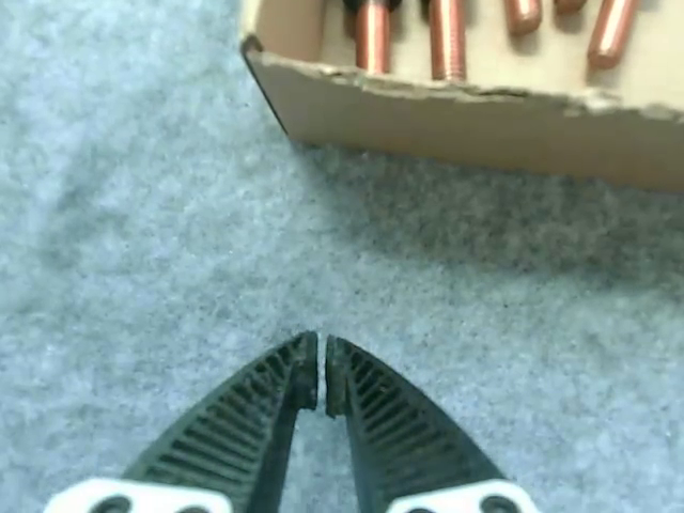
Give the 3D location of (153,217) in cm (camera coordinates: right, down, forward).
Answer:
(-5.9, -1.2, 14.3)

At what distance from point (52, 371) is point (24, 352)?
11 millimetres

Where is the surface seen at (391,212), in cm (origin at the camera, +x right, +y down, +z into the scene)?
(1.1, -1.3, 14.1)

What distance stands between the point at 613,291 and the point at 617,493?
54 mm

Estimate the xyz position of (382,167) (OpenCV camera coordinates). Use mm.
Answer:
(8, -27, 142)

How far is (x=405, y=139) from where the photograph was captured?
0.414ft

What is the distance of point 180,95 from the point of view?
147 millimetres

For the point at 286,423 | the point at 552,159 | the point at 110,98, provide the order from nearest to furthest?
the point at 286,423 < the point at 552,159 < the point at 110,98

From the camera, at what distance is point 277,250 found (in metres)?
0.141

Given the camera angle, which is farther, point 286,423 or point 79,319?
point 79,319

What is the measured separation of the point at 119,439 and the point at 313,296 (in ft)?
0.220

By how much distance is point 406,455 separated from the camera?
0.086 metres

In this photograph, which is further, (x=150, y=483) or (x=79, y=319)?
(x=79, y=319)

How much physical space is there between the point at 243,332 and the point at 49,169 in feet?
0.254

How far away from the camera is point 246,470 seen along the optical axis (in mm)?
83

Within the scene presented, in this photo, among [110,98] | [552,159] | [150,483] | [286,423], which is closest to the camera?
[150,483]

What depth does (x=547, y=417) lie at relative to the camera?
0.132 metres

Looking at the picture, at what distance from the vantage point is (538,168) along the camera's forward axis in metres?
0.136

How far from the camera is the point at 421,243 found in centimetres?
13.9

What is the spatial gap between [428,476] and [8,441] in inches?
4.89

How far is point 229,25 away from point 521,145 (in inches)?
3.79

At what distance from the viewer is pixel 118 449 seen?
135mm

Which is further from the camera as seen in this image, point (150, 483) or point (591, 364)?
point (591, 364)
